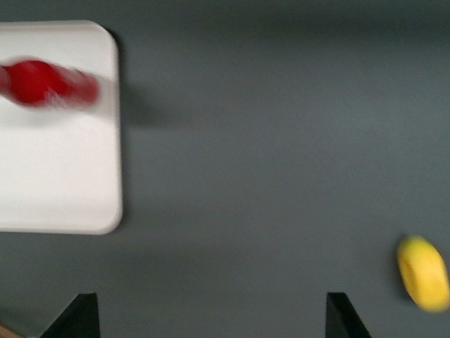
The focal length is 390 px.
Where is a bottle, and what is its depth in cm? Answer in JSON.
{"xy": [34, 82], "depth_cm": 37.9}
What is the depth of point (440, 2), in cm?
46.2
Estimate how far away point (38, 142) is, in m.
0.507
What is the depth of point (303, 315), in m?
0.513
